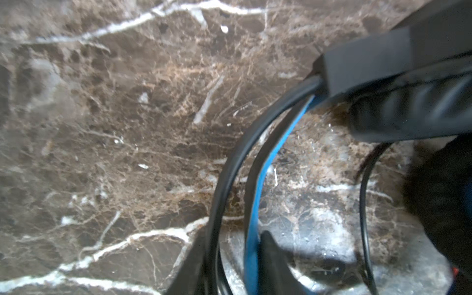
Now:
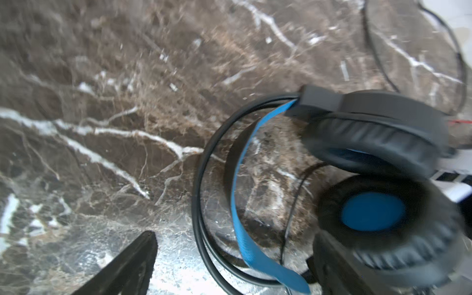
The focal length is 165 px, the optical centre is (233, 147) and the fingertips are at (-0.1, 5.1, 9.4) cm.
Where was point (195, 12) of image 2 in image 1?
[126, 66]
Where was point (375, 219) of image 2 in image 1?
out of view
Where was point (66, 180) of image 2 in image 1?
out of view
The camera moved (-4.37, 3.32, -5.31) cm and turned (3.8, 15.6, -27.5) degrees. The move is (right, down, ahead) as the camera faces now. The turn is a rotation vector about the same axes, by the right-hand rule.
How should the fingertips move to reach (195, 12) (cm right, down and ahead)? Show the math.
Same point in image 1: (126, 66)
Lens distortion: small
Without the rotation = (126, 66) rotated by (-3.8, -15.6, 27.5) degrees = (117, 7)
Shift in x = 117 − 195 = -78 px
Pixels from centre = 117 − 233 = -116 px
Depth = (focal length × move right − pixels from centre × move ahead) ÷ shift = (165 × (-4.37) − (-116) × (-5.31)) ÷ (-78) = (-721.05 − 615.96) ÷ (-78) = -1337.01 ÷ (-78) = 17.1 cm
Right of the camera ≈ -4.0 cm
Down from the camera ≈ -13.0 cm
From the fingertips = (right, down, depth) − fingertips = (-4.0, -13.0, 17.1) − (-0.1, 5.1, 9.4) = (-3.9, -18.1, 7.7) cm
Between the fingers? no
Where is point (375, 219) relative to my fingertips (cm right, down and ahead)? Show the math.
Same point in image 1: out of view, so can't triangulate
Depth by eye ≈ 14.8 cm
Right of the camera ≈ 12.7 cm
Down from the camera ≈ 6.1 cm
From the fingertips = (right, down, depth) − fingertips = (12.7, 6.1, 14.8) − (-0.1, 5.1, 9.4) = (12.8, 1.0, 5.4) cm
Between the fingers? no
